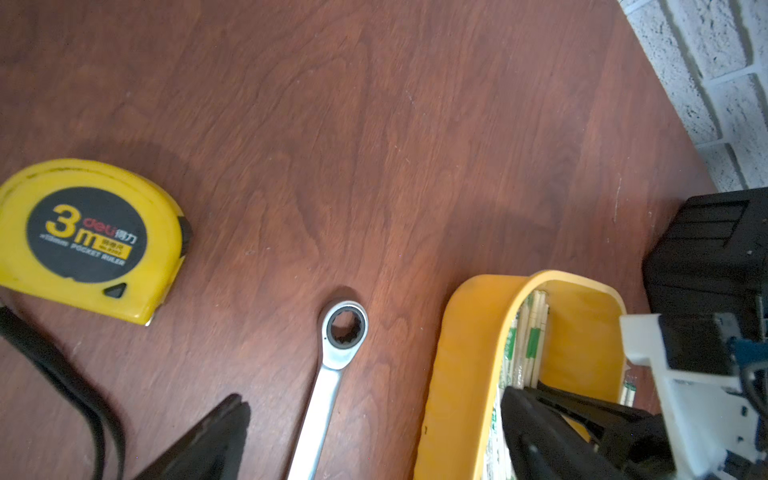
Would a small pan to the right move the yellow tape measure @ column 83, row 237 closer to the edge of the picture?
Yes
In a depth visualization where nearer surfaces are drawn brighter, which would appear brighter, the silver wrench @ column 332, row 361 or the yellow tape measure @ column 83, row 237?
The yellow tape measure
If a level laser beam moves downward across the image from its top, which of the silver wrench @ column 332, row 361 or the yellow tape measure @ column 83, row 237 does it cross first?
The yellow tape measure
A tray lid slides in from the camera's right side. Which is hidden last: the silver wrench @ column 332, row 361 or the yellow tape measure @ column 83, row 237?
The yellow tape measure
